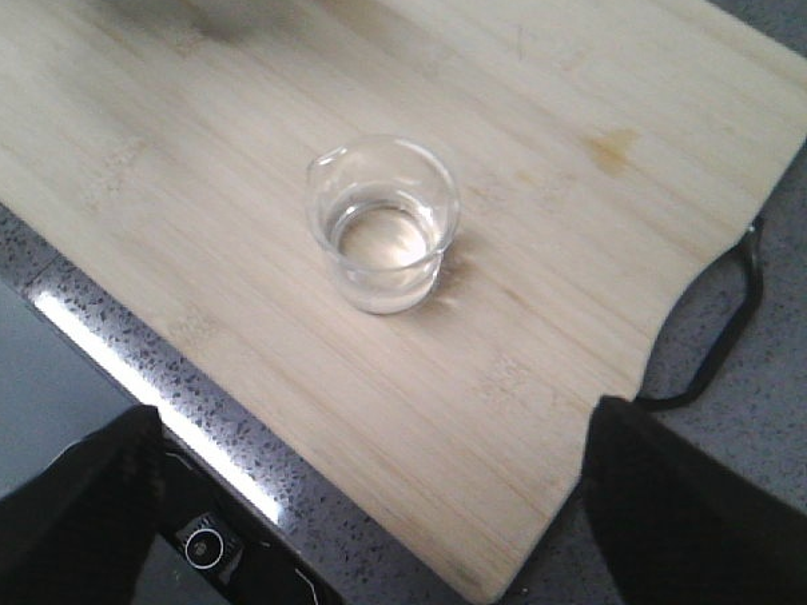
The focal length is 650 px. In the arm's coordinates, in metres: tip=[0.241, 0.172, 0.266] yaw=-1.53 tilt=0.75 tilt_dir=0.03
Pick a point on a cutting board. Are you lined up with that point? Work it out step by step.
Cutting board: at (146, 110)
Going straight down, the gripper lands at: (387, 493)
Offset right in the image ≈ -0.099 m
Offset up in the image ≈ 0.161 m
Image right, in the arm's axes = (cos(yaw), sin(yaw)) = (cos(-1.53), sin(-1.53)) = (0.041, -0.999)
Image up, in the arm's axes = (-sin(yaw), cos(yaw)) = (0.999, 0.041)
Move = offset right × image right + offset up × image up = -0.099 × (0.041, -0.999) + 0.161 × (0.999, 0.041) = (0.157, 0.106) m
New position = tip + move = (0.241, 0.172) + (0.157, 0.106) = (0.398, 0.278) m
Length of the move = √(0.157² + 0.106²) = 0.189 m
Lined up (within 0.02 m)? 0.189 ≥ 0.02, so no
